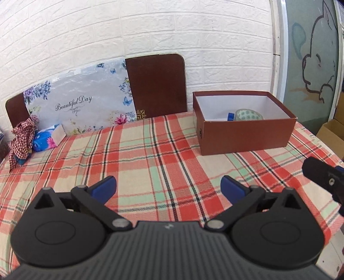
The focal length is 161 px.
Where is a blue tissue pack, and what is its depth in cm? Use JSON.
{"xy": [48, 139], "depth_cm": 48.3}
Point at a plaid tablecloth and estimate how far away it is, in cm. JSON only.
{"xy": [150, 159], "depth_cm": 41.6}
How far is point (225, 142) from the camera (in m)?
0.38
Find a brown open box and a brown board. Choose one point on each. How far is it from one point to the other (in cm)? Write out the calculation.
Brown open box: at (245, 136), depth ≈ 36.6 cm
Brown board: at (157, 86), depth ≈ 56.9 cm
Offset in the image plane ≈ 29.7 cm
Depth offset = 56.9 - 36.6 = 20.3 cm
Total distance = √(offset in the image plane² + depth offset²) = √(29.7² + 20.3²) = 36.0 cm
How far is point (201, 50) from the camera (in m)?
0.55
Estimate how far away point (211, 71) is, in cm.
59.8
